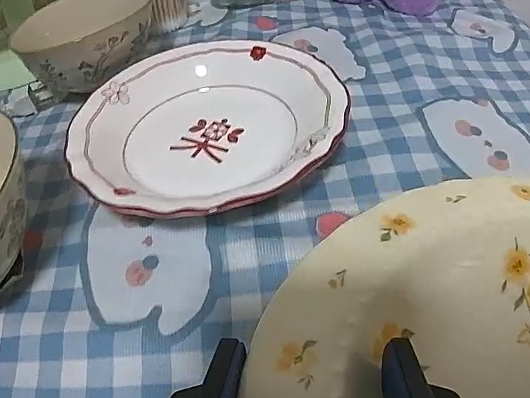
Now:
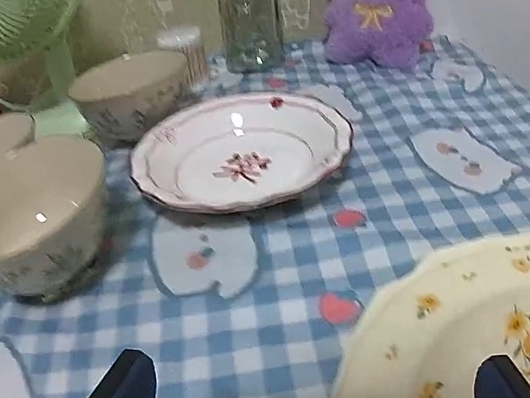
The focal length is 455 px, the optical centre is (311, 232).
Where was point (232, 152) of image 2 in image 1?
[198, 117]
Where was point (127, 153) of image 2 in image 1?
[74, 113]
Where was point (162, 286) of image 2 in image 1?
[93, 307]
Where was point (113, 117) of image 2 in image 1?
[56, 69]
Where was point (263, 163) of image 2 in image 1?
[234, 135]
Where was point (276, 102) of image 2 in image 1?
[258, 52]
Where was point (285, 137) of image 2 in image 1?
[265, 98]
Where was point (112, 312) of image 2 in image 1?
[35, 339]
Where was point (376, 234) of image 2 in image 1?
hidden
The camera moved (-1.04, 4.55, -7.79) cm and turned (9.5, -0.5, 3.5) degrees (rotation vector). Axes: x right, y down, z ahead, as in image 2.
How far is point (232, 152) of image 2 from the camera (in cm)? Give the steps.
In image 1: (198, 117)
Lens distortion: too large to triangulate
Depth by eye ≈ 39.1 cm
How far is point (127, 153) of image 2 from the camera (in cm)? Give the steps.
In image 1: (74, 113)
Lens distortion: too large to triangulate
Depth by eye ≈ 41.7 cm
